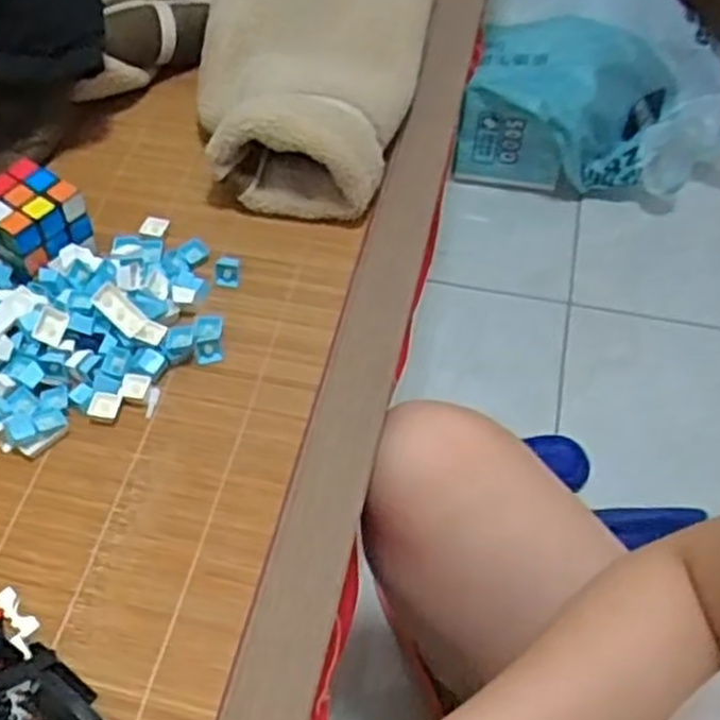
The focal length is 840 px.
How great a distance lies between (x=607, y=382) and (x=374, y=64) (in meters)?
0.597

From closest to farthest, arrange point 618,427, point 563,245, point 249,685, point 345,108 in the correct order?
point 249,685 → point 345,108 → point 618,427 → point 563,245

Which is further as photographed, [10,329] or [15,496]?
[10,329]

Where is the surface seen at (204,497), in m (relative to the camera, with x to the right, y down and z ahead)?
(-0.095, 0.084, 0.500)

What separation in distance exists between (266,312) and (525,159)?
34.82 inches

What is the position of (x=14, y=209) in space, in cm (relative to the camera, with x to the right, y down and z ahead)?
(-24.1, -10.5, 57.6)

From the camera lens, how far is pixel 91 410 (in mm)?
532

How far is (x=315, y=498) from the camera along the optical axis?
1.668ft

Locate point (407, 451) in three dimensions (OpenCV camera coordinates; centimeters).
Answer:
(3.0, 6.0, 54.4)

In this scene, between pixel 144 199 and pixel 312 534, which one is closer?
pixel 312 534

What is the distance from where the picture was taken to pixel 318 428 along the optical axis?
0.536m

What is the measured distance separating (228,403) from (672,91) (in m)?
1.197

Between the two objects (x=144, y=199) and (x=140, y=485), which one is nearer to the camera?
(x=140, y=485)

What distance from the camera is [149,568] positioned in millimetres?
471

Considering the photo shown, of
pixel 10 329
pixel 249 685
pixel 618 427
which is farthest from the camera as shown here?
pixel 618 427

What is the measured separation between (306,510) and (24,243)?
271mm

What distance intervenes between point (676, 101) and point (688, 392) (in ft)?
1.906

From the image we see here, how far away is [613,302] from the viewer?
50.45 inches

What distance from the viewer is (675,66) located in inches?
57.42

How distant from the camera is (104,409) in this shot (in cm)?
53.4

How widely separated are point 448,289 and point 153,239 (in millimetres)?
709

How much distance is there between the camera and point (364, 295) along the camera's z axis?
0.614 meters

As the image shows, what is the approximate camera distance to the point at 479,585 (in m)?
0.546
